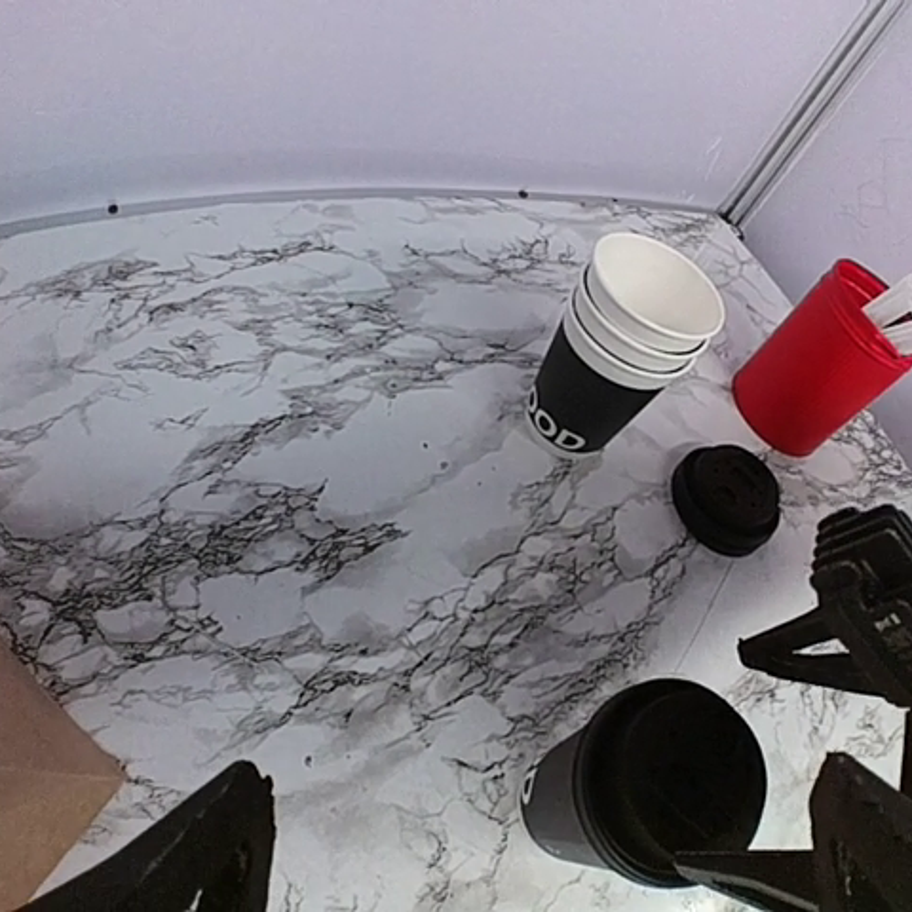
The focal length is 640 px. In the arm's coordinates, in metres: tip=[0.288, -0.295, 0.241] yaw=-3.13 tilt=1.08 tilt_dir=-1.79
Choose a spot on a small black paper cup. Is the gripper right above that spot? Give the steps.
Small black paper cup: pixel (588, 394)
Where the gripper would land: (355, 832)
Gap right in the picture ≈ 0.101 m
Gap up in the picture ≈ 0.248 m
Picture right, in the arm's axes = (cos(yaw), sin(yaw)) = (cos(-3.13), sin(-3.13)) = (-1.000, -0.012)
Picture up, in the arm's axes = (-sin(yaw), cos(yaw)) = (0.012, -1.000)
Move = gap right * picture right + gap up * picture up = 0.101 * (-1.000, -0.012) + 0.248 * (0.012, -1.000) = (-0.098, -0.249) m
Target = tip + move = (0.288, -0.295) + (-0.098, -0.249) = (0.190, -0.544) m
Distance to move = sqrt((-0.098)^2 + (-0.249)^2) = 0.268 m
Lined up (within 0.02 m)? 0.268 >= 0.02, so no
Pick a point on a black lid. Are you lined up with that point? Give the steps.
Black lid: pixel (726, 494)
Where the gripper would land: (355, 832)
Gap right in the picture ≈ 0.235 m
Gap up in the picture ≈ 0.233 m
Picture right, in the arm's axes = (cos(yaw), sin(yaw)) = (cos(-3.13), sin(-3.13)) = (-1.000, -0.012)
Picture up, in the arm's axes = (-sin(yaw), cos(yaw)) = (0.012, -1.000)
Move = gap right * picture right + gap up * picture up = 0.235 * (-1.000, -0.012) + 0.233 * (0.012, -1.000) = (-0.232, -0.236) m
Target = tip + move = (0.288, -0.295) + (-0.232, -0.236) = (0.056, -0.531) m
Distance to move = sqrt((-0.232)^2 + (-0.236)^2) = 0.331 m
Lined up (within 0.02 m)? 0.331 >= 0.02, so no
